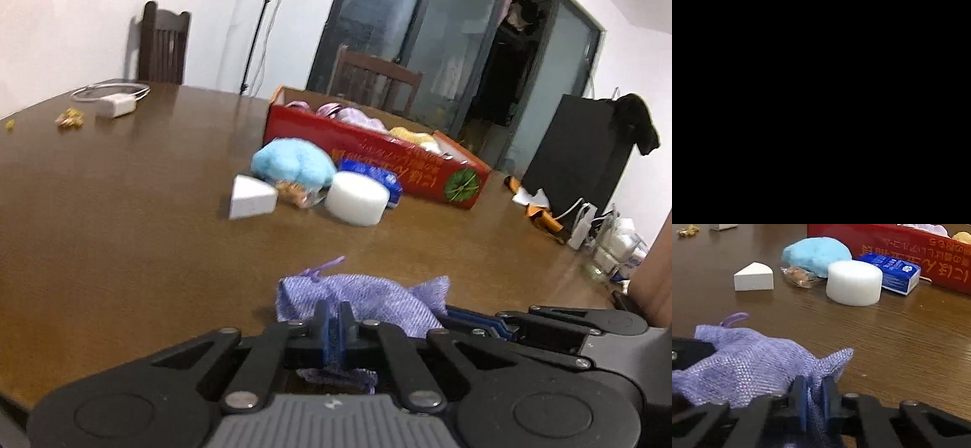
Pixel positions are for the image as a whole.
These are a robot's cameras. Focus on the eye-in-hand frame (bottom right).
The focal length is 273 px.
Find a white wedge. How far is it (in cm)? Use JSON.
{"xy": [754, 276], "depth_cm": 29.0}
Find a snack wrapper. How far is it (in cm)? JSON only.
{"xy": [799, 275], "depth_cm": 30.8}
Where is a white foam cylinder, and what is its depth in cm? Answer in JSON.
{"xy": [855, 282], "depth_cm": 27.0}
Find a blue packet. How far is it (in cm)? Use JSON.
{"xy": [897, 271], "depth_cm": 30.1}
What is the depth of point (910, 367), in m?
0.197
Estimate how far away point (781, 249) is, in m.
0.430
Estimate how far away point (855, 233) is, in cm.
35.8
